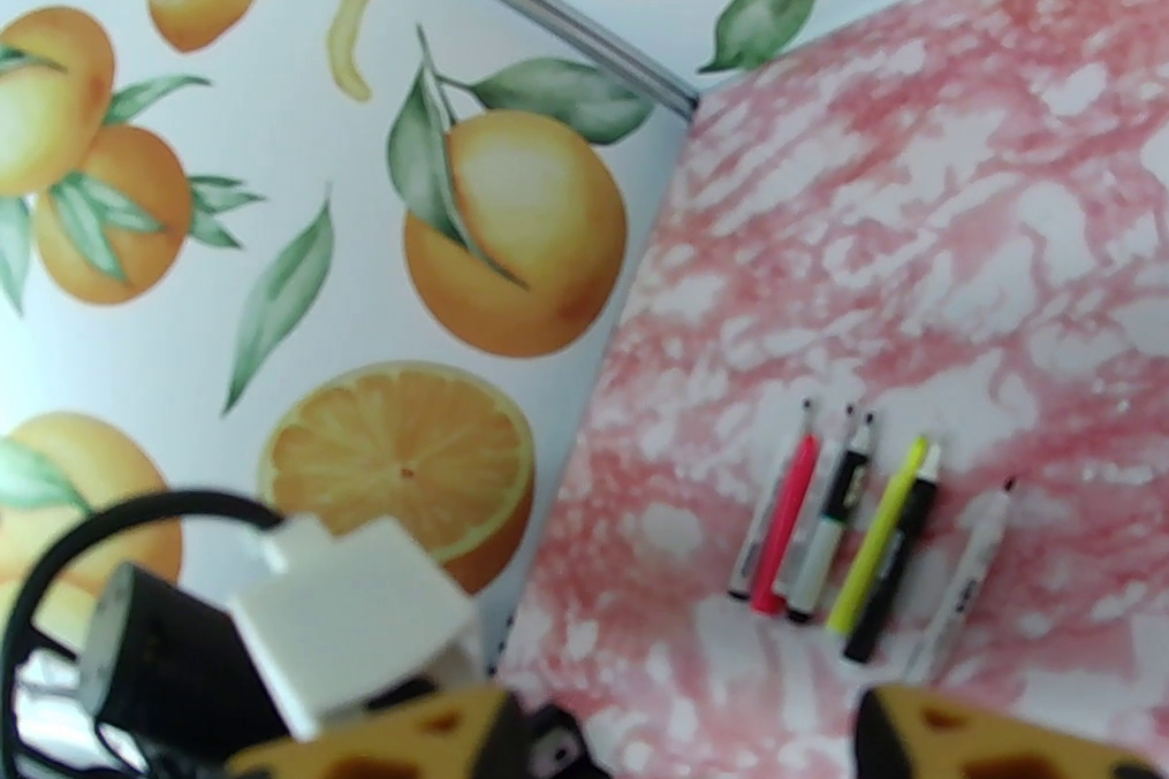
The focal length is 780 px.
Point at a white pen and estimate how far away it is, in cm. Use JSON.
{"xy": [739, 585], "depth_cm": 46.9}
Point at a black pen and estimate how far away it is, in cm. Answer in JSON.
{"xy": [862, 642], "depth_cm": 37.9}
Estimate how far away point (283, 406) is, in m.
0.682
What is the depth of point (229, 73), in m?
0.644
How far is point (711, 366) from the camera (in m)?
0.626
